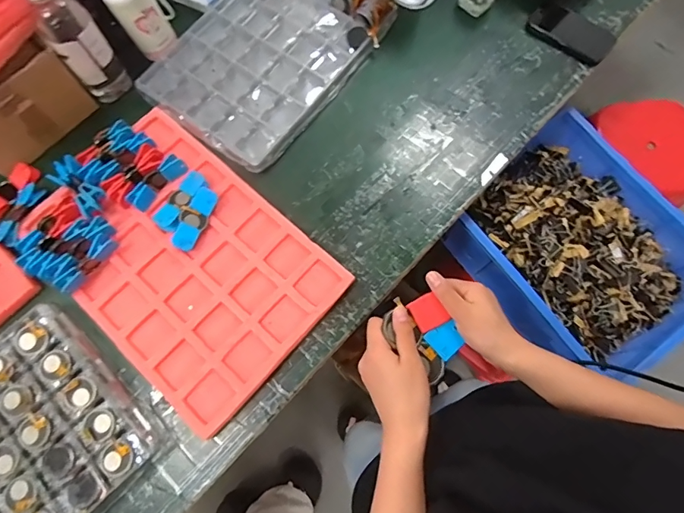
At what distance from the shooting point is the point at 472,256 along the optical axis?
0.908 m

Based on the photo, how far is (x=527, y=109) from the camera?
2.607ft

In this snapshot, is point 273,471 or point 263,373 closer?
point 263,373

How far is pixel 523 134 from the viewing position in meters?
0.780

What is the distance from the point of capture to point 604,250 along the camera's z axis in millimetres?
815

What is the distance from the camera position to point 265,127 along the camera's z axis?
781 mm

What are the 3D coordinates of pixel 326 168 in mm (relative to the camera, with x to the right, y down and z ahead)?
(-28, -160, 770)

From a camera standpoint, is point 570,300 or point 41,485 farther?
point 570,300

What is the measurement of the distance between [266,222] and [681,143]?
3.547ft

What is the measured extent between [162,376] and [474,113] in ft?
2.315

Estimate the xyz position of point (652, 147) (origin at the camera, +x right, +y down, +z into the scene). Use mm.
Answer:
(805, -283, 1095)

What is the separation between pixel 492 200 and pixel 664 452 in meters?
0.670

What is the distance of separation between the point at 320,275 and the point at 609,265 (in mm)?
562

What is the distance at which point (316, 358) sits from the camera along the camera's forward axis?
680mm

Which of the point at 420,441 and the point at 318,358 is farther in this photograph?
the point at 318,358

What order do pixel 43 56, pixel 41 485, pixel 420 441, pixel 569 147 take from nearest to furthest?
1. pixel 420 441
2. pixel 41 485
3. pixel 43 56
4. pixel 569 147

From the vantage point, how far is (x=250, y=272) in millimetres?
704

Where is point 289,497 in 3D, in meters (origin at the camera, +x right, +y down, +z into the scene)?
(-0.144, 0.665, 1.192)

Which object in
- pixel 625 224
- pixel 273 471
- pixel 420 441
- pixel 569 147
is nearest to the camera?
pixel 420 441

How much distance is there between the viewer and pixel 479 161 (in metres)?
0.770

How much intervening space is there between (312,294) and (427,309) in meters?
0.263

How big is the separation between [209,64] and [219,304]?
467 mm

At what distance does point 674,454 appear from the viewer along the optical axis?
27.5 centimetres
